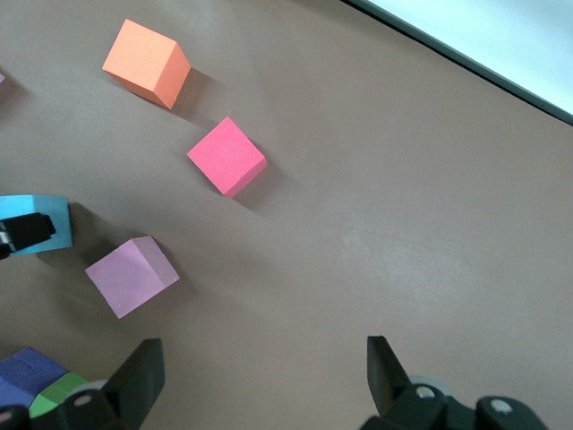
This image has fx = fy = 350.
Question: For the green block at pixel (56, 393) to have a smaller x coordinate than the orange block at pixel (146, 60), which way must the x-axis increase across the image: right or left?
Answer: Right.

Question: If something were placed exactly halfway between the blue block at pixel (12, 205) and the orange block at pixel (146, 60), would it appear to the right of the blue block at pixel (12, 205)?
Answer: Yes.

Question: If the blue block at pixel (12, 205) swapped spots with whatever lies at the centre of the frame, would the centre item head right or left?
Answer: Left.

Question: Printing this photo line by line beginning at the top, would the orange block at pixel (146, 60) start printing later than the blue block at pixel (12, 205)?
Answer: No.

Question: Which way, right or left, should the robot turn its wrist to bring the purple block at pixel (136, 272) to the middle of the picture?
Answer: Left.

